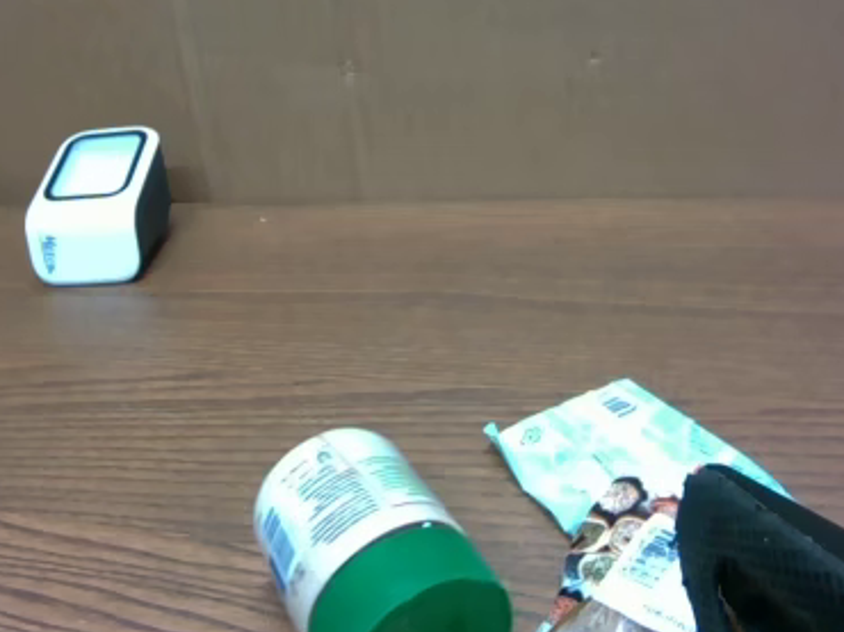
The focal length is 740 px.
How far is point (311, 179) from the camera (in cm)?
66.6
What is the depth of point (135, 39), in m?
0.652
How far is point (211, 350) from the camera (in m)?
0.470
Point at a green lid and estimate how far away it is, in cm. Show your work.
Position in the image: (414, 594)
Endpoints: (327, 582), (498, 582)
Size in the image = 498 − 327 = 171 px
Actual size ≈ 5.4 cm
Depth = focal length × actual size / size in the image = 740 × 5.4 / 171 = 23.4 cm
